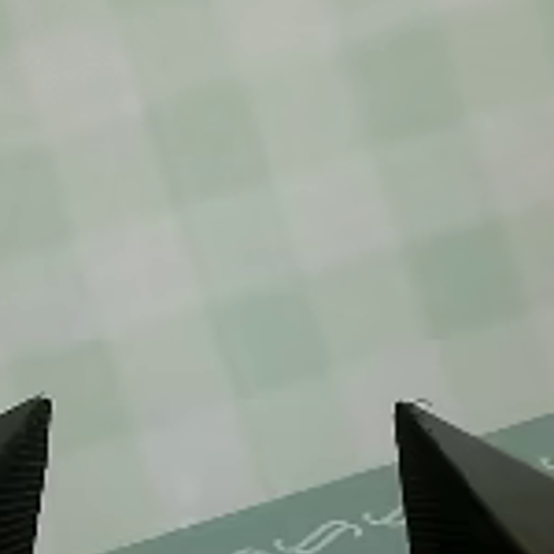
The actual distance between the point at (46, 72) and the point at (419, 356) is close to 17.4 cm.
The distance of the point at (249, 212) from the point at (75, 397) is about 9.4 cm.
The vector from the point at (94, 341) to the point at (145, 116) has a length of 8.6 cm.
